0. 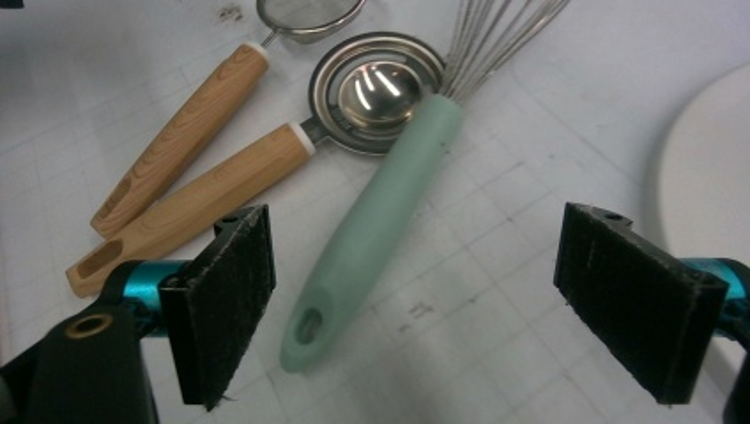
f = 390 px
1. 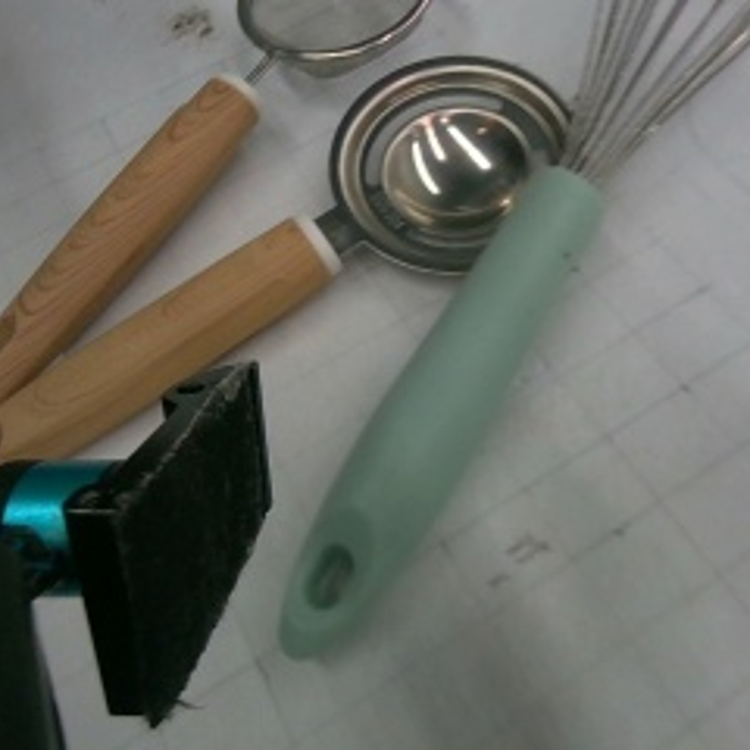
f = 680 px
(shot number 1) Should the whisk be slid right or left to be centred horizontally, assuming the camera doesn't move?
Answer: left
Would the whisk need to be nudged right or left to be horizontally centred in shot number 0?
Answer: left
